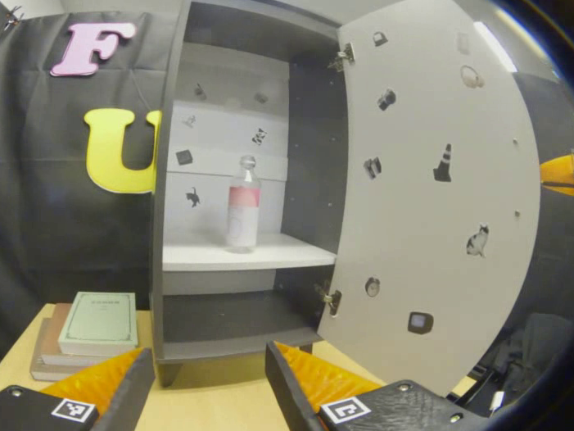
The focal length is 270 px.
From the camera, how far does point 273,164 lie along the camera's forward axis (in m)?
0.756

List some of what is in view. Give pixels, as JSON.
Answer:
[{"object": "grey cabinet", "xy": [169, 165]}, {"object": "clear bottle", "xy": [243, 203]}]

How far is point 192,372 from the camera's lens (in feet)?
1.632

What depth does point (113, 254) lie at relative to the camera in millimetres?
692

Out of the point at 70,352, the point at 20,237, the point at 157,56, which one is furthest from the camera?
the point at 157,56

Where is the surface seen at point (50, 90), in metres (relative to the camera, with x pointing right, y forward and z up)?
(-0.751, 0.511, 0.516)

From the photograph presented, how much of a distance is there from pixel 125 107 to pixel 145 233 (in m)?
0.501

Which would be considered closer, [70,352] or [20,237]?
[70,352]

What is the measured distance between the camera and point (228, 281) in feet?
2.370

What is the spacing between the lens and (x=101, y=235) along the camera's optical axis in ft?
2.184

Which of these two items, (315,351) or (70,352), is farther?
(315,351)

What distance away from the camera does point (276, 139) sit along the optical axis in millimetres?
755

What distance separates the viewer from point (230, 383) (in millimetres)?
491

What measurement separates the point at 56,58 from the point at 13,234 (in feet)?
2.507

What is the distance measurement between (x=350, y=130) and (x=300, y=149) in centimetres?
21.7

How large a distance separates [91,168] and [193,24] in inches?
22.66

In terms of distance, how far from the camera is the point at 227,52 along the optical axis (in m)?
0.650

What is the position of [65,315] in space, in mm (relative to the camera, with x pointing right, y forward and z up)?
(-559, 452, -313)
